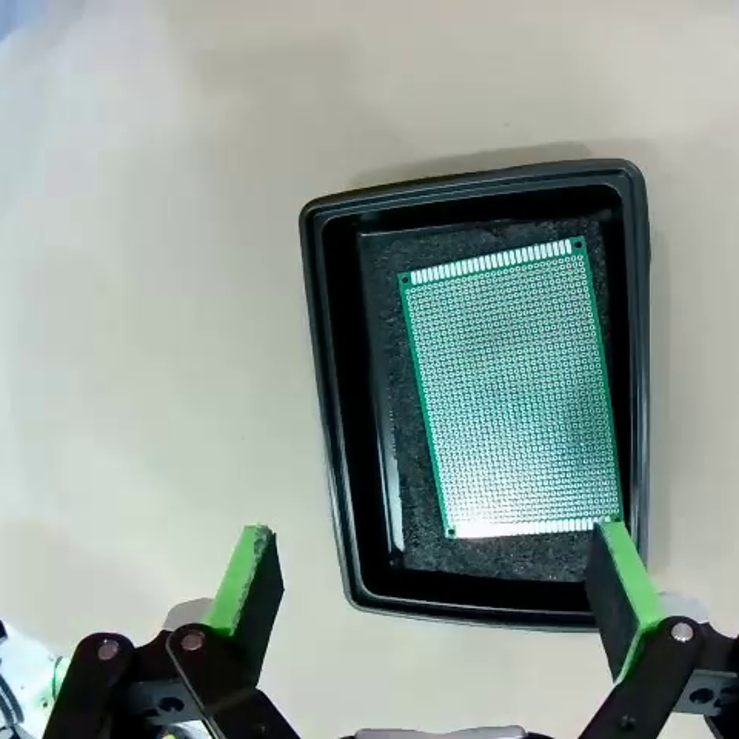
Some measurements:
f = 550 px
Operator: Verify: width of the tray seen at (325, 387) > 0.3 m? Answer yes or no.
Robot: No.
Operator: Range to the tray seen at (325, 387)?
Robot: About 0.233 m.
